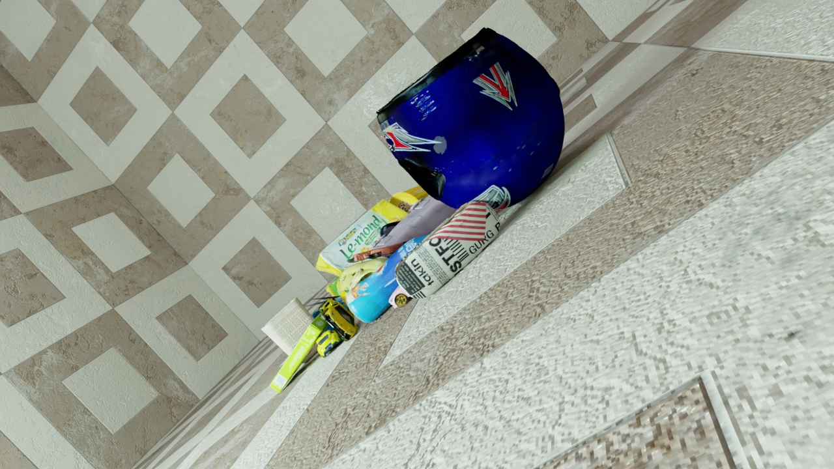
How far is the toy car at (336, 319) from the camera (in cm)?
107.1
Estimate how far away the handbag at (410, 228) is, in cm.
119.8
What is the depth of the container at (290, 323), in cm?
124.0
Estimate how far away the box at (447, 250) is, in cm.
82.4
